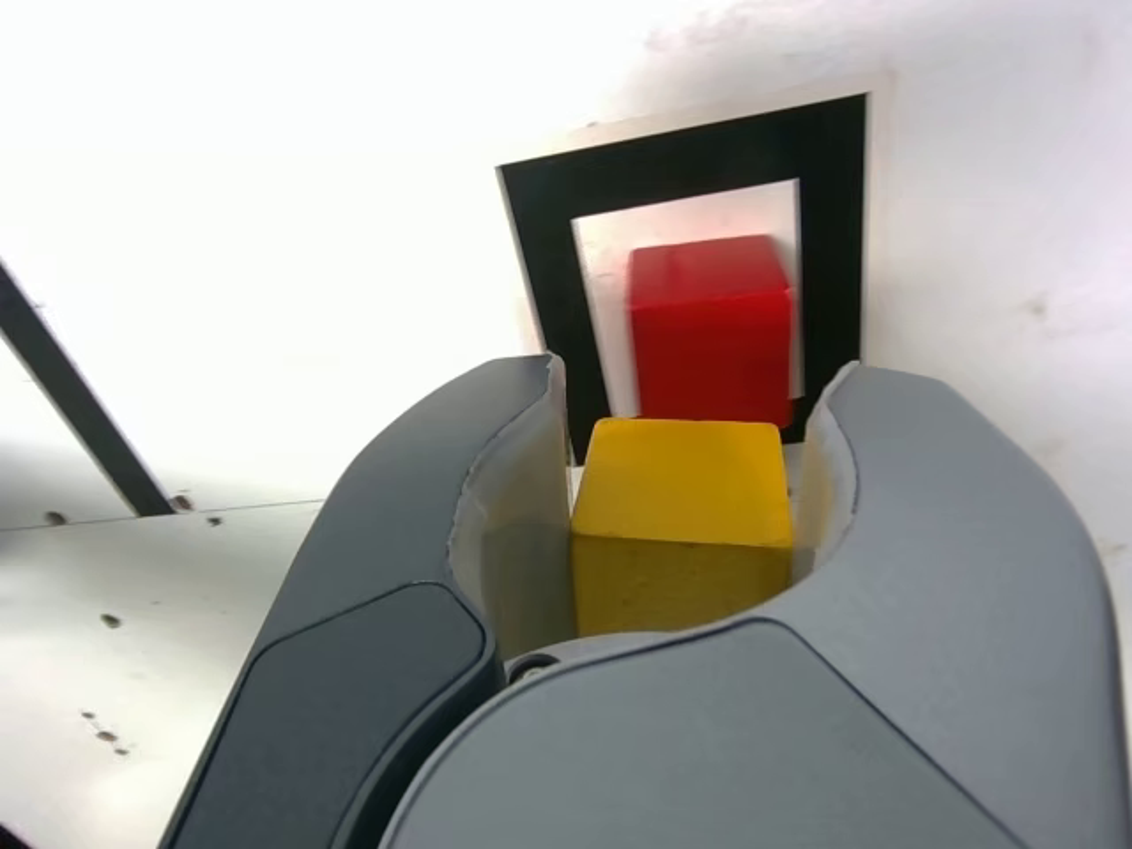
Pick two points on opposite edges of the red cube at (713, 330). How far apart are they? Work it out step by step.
Actual size ≈ 3.8 cm
Endpoints: (632, 330), (791, 330)
Size in the image = 791 − 632 = 159 px
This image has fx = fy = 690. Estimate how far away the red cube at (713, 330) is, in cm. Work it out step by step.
Depth = focal length × actual size ÷ size in the image = 690 × 3.8 ÷ 159 = 16.5 cm
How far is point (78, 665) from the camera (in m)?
0.36
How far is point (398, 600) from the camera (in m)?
0.07
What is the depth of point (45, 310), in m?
0.23
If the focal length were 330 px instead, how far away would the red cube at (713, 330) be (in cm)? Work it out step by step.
Depth = focal length × actual size ÷ size in the image = 330 × 3.8 ÷ 159 = 7.9 cm
